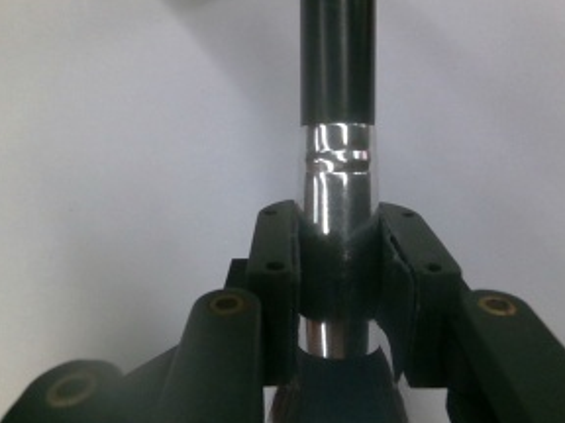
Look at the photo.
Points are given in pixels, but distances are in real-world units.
measured distance point (x=308, y=235) to point (x=24, y=12) ... 8.2 inches
nearest to cam (point (x=338, y=47)|point (x=138, y=190)) ... point (x=338, y=47)
point (x=330, y=290) to point (x=338, y=47) straight line ... 1.8 inches
point (x=308, y=235) vs point (x=24, y=12) nearer camera ... point (x=308, y=235)
sensor-to-point (x=332, y=12) distance ... 2.8 inches
